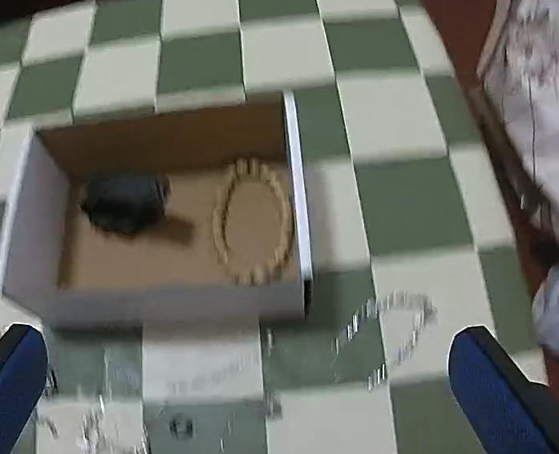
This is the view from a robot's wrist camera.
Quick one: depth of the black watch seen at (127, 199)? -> 295 mm
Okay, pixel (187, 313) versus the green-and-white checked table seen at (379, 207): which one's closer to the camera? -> pixel (187, 313)
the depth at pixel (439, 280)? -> 317 mm
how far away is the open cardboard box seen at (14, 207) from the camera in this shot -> 276 mm
